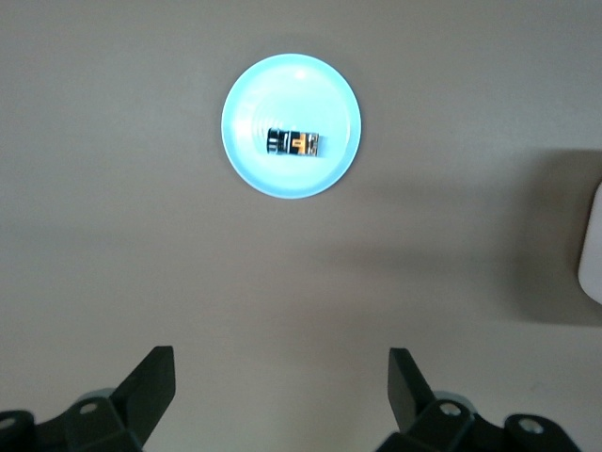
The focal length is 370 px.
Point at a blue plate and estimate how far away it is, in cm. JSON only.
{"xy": [292, 91], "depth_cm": 48.4}
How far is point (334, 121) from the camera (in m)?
0.491
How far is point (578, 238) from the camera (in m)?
0.519
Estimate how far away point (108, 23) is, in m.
0.478
